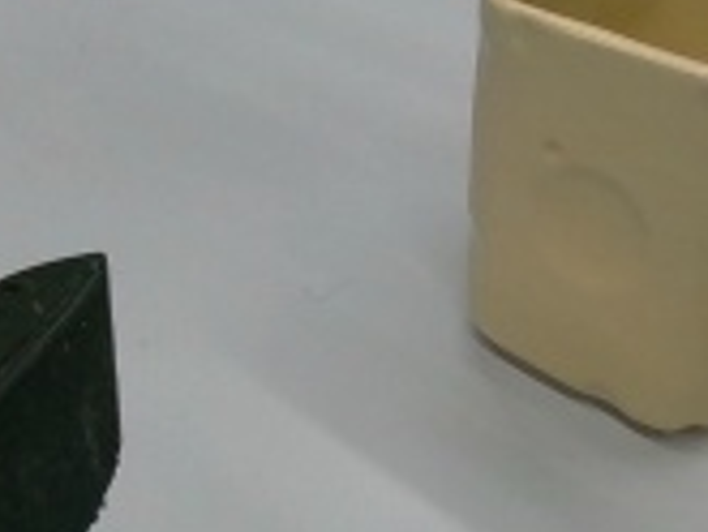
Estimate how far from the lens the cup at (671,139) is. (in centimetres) Roughly 18.6cm.
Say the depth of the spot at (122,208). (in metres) Maybe 0.332m.
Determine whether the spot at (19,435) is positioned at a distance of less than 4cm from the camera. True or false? False
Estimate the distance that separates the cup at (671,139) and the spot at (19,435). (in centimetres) Roughly 14.9cm in a straight line.
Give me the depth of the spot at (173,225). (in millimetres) 323mm.
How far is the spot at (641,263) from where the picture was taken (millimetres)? The camera is 209mm from the spot at (641,263).
